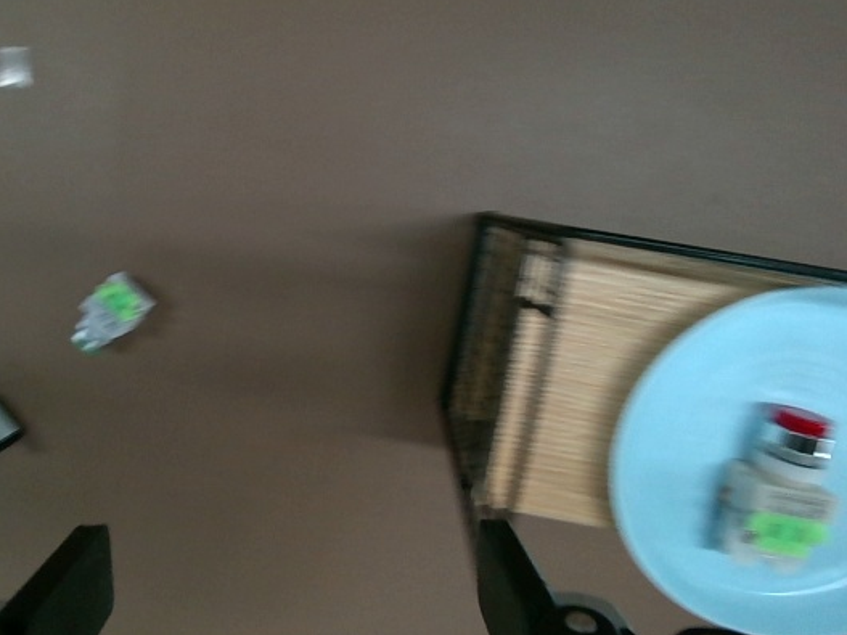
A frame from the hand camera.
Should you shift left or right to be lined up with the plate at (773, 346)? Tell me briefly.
Right for the plate at (773, 346).
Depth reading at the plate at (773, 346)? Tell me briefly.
30.7 cm.
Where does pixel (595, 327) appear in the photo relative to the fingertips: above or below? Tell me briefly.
Pixel (595, 327) appears above the fingertips in the photo.
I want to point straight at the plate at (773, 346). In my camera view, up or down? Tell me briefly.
I'd say up.
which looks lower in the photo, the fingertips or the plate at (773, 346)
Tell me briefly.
The fingertips are lower in the photo.
